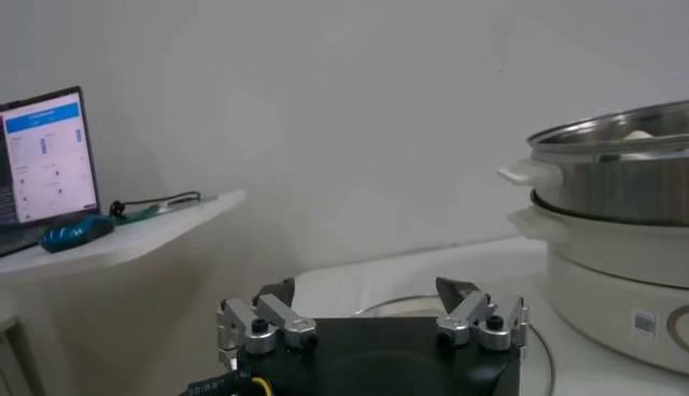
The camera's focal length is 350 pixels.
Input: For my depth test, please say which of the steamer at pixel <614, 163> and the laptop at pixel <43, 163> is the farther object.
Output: the laptop
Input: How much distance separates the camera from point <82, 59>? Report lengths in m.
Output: 0.749m
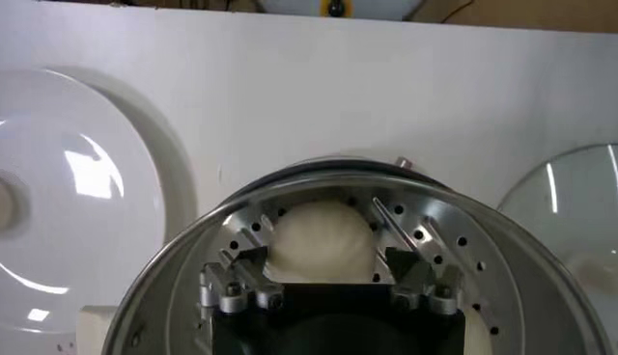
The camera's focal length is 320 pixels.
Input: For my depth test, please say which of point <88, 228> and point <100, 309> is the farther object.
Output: point <88, 228>
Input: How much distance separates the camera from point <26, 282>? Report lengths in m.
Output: 0.409m
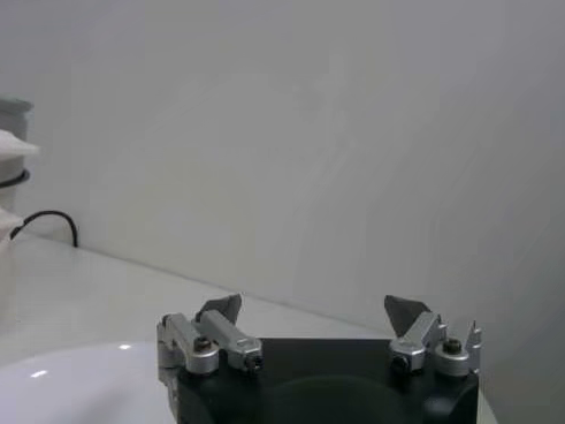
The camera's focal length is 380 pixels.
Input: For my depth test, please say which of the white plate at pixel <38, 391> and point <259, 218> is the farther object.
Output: point <259, 218>
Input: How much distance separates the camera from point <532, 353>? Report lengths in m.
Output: 0.505m
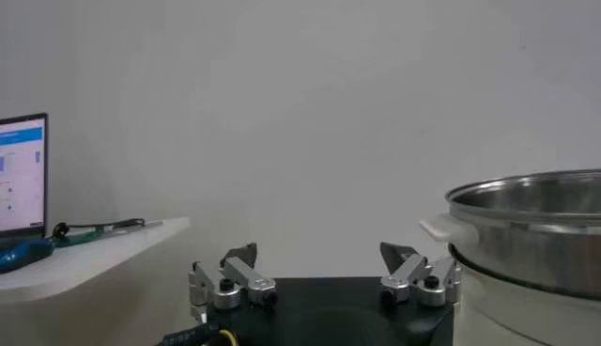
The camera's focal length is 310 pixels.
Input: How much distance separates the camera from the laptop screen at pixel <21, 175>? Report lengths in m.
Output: 0.619m
